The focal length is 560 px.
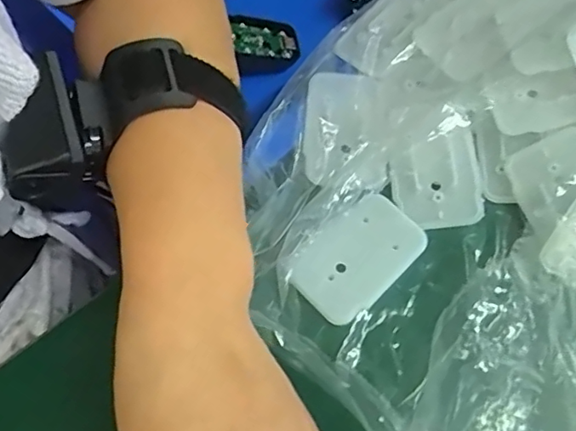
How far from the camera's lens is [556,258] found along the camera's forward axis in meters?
0.271

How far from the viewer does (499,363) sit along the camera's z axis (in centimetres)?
20.0

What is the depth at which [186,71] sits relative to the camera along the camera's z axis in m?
0.238

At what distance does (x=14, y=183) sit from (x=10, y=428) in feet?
0.438

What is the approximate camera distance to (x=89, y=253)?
30.7cm

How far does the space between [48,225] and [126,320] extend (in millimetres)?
88

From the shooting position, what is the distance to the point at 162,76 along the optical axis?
0.752ft

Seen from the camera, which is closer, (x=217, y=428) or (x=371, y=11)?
(x=217, y=428)

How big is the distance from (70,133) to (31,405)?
0.482ft

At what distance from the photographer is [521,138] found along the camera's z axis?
28.9 centimetres

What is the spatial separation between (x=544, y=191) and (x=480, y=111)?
5.3 cm

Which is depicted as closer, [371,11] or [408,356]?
[408,356]

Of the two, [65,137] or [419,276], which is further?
[419,276]

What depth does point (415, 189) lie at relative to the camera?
0.968 ft

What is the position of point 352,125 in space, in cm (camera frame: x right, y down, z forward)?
(3.4, -4.8, 30.0)

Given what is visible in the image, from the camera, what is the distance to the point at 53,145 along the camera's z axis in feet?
0.740

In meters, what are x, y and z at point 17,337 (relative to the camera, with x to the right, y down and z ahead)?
(-0.135, 0.061, 0.280)

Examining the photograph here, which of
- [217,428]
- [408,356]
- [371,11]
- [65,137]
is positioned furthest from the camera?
[371,11]

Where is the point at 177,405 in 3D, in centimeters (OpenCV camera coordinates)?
(-3.6, 6.2, 18.4)

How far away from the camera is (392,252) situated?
0.283 m

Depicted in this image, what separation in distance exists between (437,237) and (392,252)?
0.027 metres

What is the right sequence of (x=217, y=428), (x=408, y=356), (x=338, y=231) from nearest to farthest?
(x=217, y=428), (x=408, y=356), (x=338, y=231)

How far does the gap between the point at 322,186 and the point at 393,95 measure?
0.069 m
